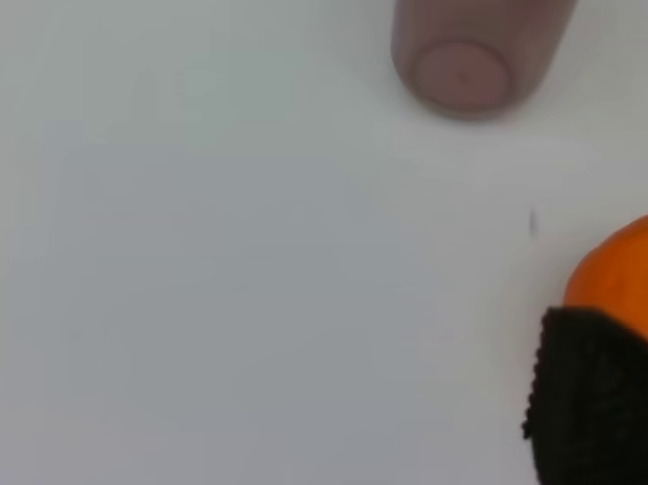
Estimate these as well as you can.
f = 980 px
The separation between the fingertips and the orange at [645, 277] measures 24.2 cm.
